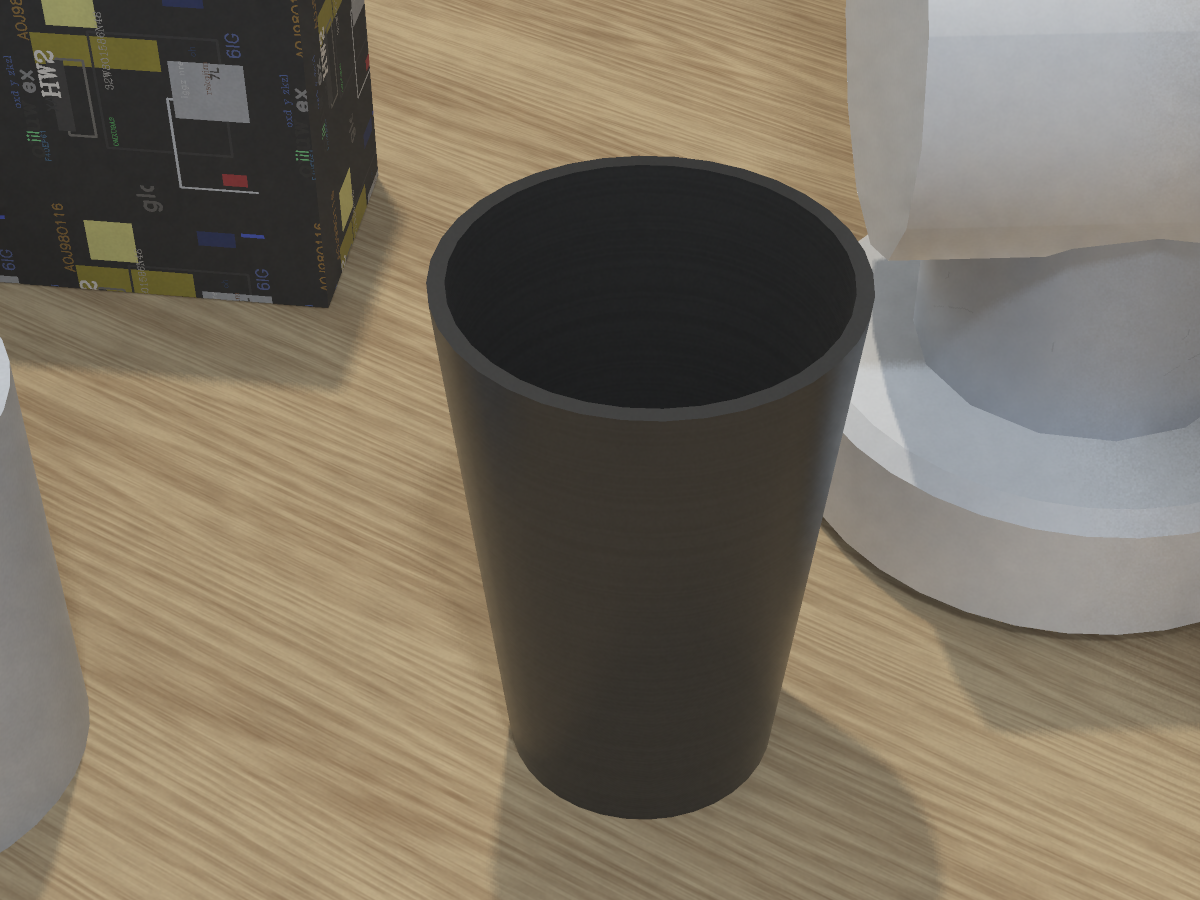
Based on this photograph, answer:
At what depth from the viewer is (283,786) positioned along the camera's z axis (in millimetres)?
400

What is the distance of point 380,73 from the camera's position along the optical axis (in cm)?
60.1

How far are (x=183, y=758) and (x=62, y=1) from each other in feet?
0.580

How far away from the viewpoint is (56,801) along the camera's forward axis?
39.7 cm

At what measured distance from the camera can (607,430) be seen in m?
0.318

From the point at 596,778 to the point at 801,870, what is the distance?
4.1 cm

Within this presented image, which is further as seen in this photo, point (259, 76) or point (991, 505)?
point (259, 76)

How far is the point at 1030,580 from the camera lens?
41.9 centimetres

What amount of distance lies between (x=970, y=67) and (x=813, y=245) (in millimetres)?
40

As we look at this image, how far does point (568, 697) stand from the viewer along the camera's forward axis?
0.372 m

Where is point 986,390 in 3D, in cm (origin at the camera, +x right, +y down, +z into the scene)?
(7.9, -1.2, 42.8)

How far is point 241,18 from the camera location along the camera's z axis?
464mm

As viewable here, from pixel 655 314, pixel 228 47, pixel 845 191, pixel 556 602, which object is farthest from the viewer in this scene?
pixel 845 191

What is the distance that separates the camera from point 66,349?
19.80 inches

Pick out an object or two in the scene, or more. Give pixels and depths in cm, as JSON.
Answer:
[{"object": "cup", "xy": [646, 506], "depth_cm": 33.0}]

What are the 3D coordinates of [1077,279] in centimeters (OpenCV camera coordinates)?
(9.2, -3.3, 40.0)

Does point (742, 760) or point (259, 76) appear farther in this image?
point (259, 76)
